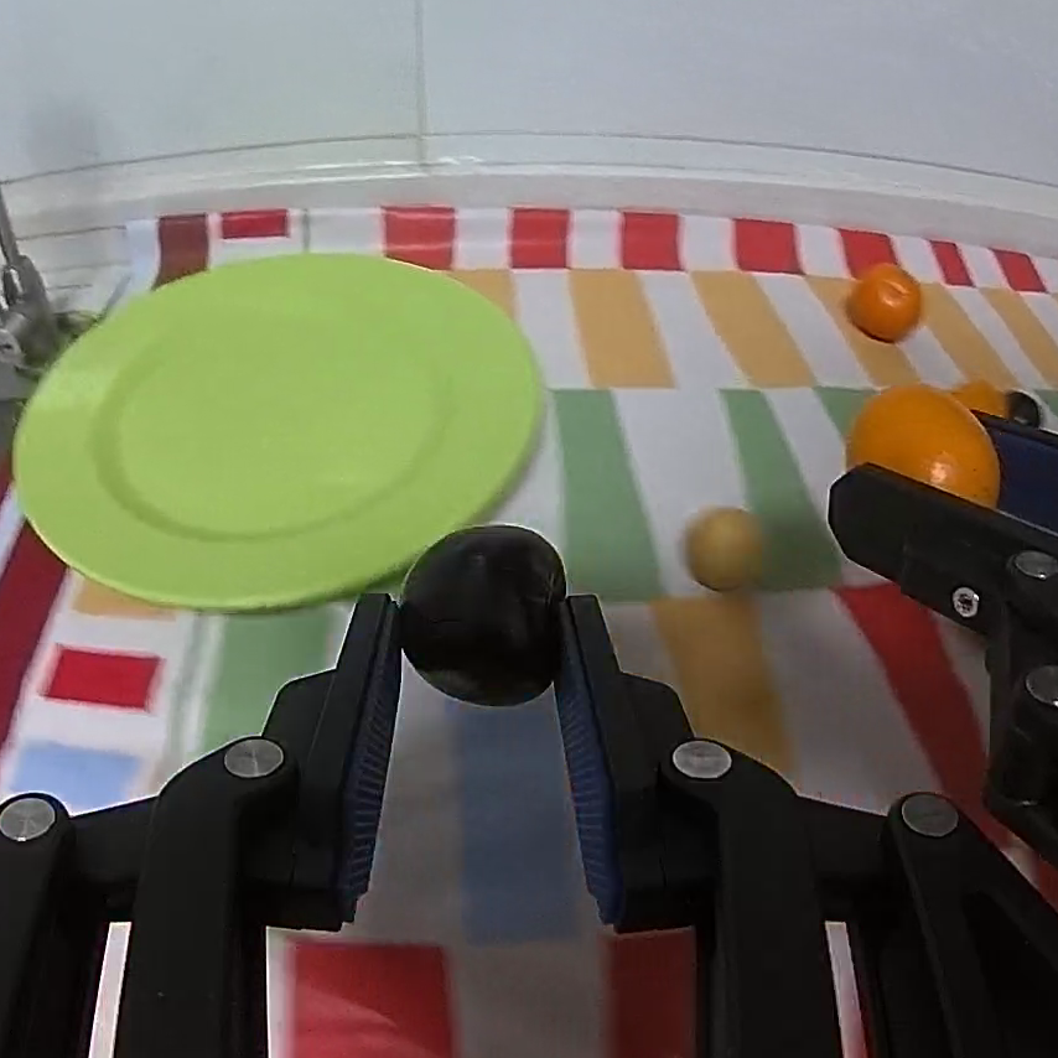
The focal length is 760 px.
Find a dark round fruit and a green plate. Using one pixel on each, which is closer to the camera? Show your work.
Dark round fruit: at (481, 597), depth ≈ 11.5 cm
Green plate: at (260, 435), depth ≈ 30.1 cm
Compare the depths: 11.5 < 30.1
Closer to the camera: dark round fruit
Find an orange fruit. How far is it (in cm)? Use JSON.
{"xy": [887, 301], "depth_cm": 35.2}
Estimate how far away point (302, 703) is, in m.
0.089
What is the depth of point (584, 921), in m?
0.164
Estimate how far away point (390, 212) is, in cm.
42.1
